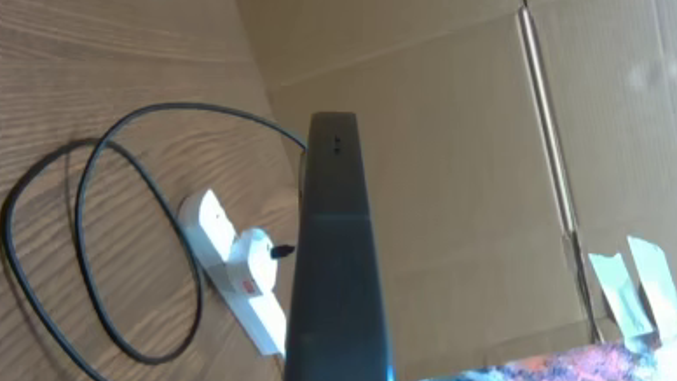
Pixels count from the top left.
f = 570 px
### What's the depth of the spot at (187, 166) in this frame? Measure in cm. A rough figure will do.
58 centimetres

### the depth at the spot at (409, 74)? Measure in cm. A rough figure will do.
94 centimetres

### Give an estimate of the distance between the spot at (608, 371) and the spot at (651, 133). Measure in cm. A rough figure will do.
43 centimetres

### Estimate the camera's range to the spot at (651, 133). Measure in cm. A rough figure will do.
91 centimetres

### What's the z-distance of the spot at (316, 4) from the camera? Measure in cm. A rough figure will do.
93 centimetres

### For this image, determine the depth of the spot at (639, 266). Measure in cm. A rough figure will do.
96 centimetres

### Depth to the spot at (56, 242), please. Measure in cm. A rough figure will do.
36 centimetres

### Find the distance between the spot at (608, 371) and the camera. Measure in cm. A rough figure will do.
101 centimetres

